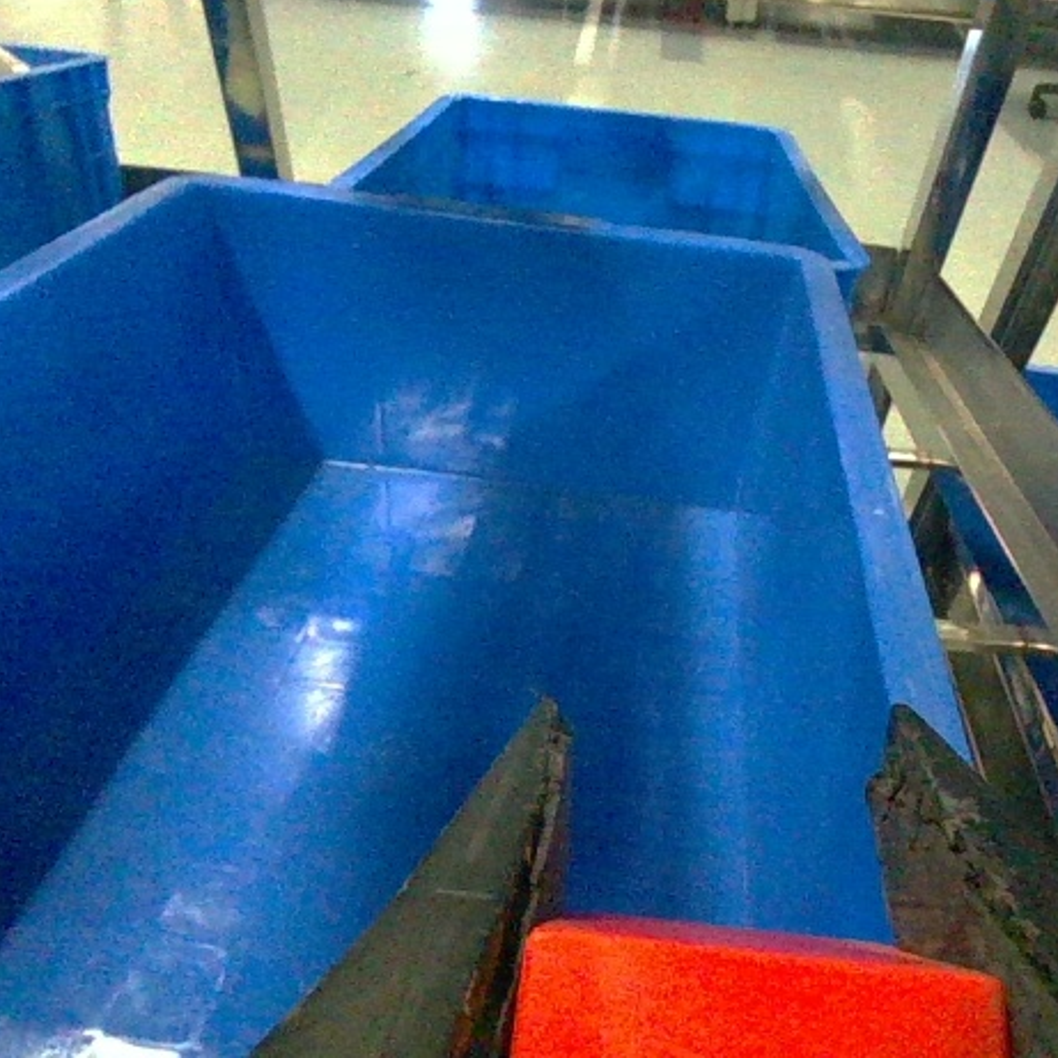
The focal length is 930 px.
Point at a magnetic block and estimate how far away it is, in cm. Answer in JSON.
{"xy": [756, 997], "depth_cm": 6.2}
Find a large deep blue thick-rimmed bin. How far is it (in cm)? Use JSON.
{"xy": [460, 579], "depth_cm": 50.8}
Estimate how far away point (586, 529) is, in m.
0.55
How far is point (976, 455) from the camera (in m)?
0.74
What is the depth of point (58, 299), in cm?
38.6
